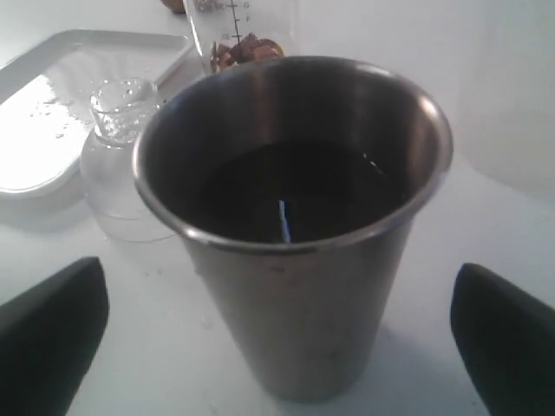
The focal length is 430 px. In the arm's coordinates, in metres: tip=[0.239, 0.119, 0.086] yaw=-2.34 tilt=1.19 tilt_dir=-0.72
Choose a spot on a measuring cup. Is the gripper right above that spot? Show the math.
Measuring cup: at (236, 32)
Spot straight below the gripper: (282, 309)
Offset right in the image ≈ -0.031 m
Offset up in the image ≈ 0.233 m
Image right, in the arm's axes = (cos(yaw), sin(yaw)) = (cos(-2.34), sin(-2.34)) = (-0.696, -0.718)
Image up, in the arm's axes = (-sin(yaw), cos(yaw)) = (0.718, -0.696)
Move = offset right × image right + offset up × image up = -0.031 × (-0.696, -0.718) + 0.233 × (0.718, -0.696) = (0.189, -0.140) m
Target = tip + move = (0.239, 0.119) + (0.189, -0.140) = (0.428, -0.021) m
Length of the move = √(0.189² + (-0.140)²) = 0.235 m
Lined up (within 0.02 m)? 0.235 ≥ 0.02, so no
